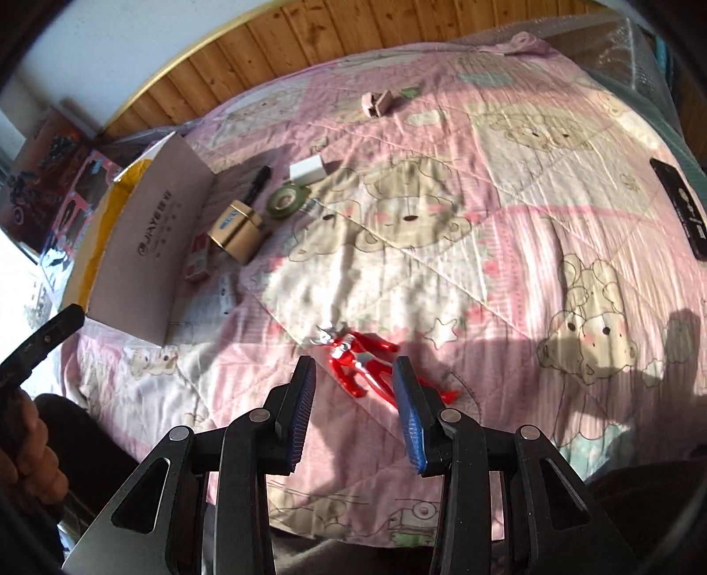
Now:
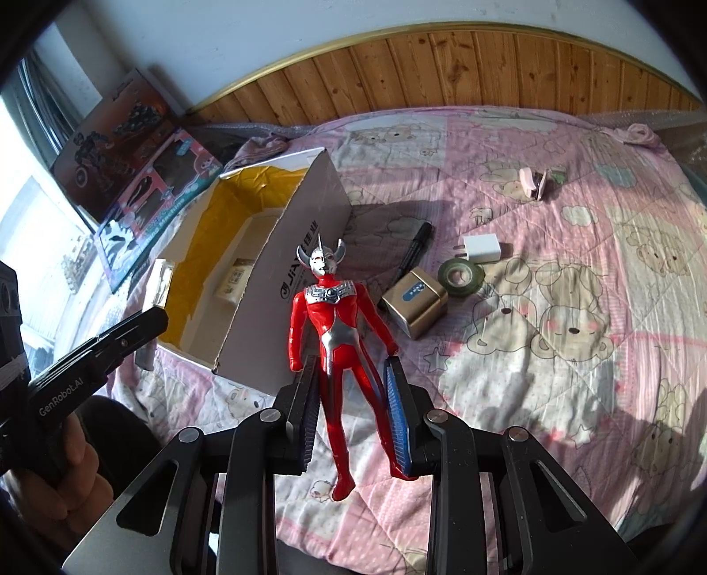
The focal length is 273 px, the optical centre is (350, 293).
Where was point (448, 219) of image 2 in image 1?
[286, 158]
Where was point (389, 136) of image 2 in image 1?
[258, 107]
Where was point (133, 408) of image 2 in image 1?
[77, 401]
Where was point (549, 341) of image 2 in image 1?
[377, 234]
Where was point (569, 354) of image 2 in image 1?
[404, 241]
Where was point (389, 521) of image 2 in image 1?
hidden
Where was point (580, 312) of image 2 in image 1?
[419, 199]
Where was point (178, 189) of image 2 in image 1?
[96, 204]
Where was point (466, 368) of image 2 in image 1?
[285, 278]
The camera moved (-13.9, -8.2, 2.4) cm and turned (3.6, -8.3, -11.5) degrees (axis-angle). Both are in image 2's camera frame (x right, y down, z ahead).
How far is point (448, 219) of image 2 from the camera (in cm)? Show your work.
Same point in image 1: (286, 158)
Lens distortion: too large to triangulate
Estimated depth ~ 35.3 cm
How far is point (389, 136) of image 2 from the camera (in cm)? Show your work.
Same point in image 1: (258, 107)
Lens distortion: too large to triangulate
Estimated depth ~ 52.4 cm
